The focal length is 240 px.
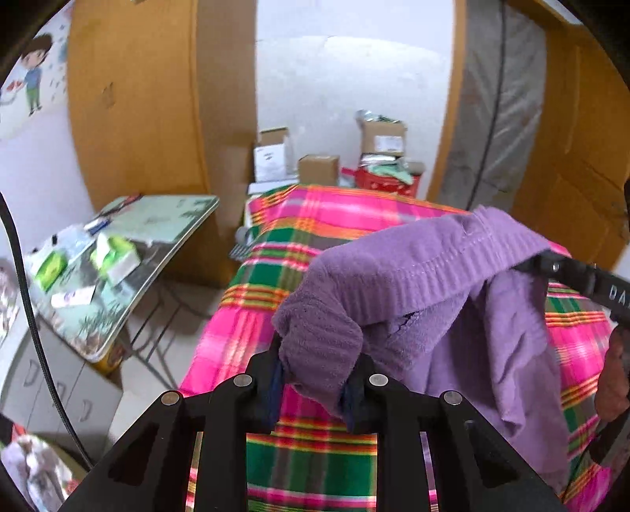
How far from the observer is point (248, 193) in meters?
1.155

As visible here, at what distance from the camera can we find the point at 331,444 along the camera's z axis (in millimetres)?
158

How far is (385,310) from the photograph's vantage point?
0.119 meters

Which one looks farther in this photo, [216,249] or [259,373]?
[216,249]

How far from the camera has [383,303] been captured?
119 millimetres

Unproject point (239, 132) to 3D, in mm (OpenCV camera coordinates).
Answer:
(-324, -608, 907)

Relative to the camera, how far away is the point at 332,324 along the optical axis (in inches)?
3.63

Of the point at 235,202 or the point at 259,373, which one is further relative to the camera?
the point at 235,202

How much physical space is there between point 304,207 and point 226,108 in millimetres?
700

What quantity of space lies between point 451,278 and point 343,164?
120.0 centimetres

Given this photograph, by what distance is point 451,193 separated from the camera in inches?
56.75

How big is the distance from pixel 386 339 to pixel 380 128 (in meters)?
1.078

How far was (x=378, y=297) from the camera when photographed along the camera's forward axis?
0.390ft

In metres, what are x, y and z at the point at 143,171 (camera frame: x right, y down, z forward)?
(-0.658, -0.383, 0.711)

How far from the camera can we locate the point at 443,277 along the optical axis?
119 millimetres

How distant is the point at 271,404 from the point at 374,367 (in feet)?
0.132

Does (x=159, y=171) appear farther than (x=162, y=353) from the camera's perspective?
No

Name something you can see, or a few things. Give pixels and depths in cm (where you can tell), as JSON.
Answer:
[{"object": "plaid-covered bed", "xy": [299, 236], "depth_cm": 33.2}, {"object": "plain purple fleece garment", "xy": [425, 271]}]
